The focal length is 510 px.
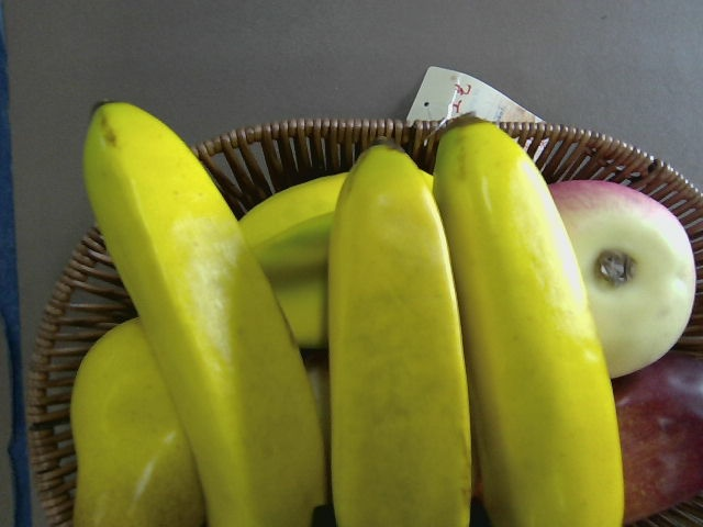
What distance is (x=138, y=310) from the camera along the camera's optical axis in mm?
154

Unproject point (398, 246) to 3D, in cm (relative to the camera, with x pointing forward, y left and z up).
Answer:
(13.5, -1.2, 0.4)

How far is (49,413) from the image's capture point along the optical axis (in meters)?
0.20

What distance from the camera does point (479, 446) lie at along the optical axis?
154 mm

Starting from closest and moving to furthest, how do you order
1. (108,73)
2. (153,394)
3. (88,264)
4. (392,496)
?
(392,496), (153,394), (88,264), (108,73)

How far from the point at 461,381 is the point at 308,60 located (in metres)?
0.18

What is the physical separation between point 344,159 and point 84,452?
0.465 ft

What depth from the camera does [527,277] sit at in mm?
145

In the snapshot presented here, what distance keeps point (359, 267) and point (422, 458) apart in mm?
52

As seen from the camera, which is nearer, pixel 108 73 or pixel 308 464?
pixel 308 464

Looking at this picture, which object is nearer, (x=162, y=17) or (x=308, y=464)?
(x=308, y=464)

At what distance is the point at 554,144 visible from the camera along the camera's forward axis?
0.703ft

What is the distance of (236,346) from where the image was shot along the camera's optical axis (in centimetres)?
14.6

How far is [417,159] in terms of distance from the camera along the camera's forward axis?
0.698ft

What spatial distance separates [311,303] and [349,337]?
0.03m

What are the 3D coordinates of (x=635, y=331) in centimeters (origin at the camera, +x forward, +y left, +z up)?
(17.7, -9.9, -2.4)

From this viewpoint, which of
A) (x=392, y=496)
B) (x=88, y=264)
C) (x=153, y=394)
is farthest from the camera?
(x=88, y=264)

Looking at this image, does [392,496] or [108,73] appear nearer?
[392,496]

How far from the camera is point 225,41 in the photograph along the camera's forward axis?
241mm

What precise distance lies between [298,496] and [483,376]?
64mm

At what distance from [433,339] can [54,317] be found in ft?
0.49

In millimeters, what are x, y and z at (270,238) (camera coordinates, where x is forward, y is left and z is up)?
(180, 29, 8)

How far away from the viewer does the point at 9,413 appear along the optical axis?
0.23 metres
